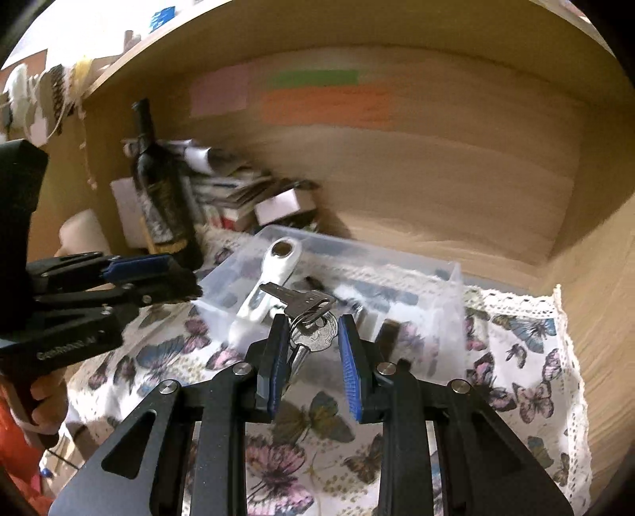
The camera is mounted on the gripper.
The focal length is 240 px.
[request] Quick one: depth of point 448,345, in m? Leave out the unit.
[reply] 0.245
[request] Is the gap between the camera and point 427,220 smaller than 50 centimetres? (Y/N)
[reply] Y.
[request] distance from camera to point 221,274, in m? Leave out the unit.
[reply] 0.262
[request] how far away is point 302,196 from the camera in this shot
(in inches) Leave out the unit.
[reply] 14.6
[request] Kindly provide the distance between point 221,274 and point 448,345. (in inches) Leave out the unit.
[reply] 10.8
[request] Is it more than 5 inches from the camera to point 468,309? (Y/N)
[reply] Y.
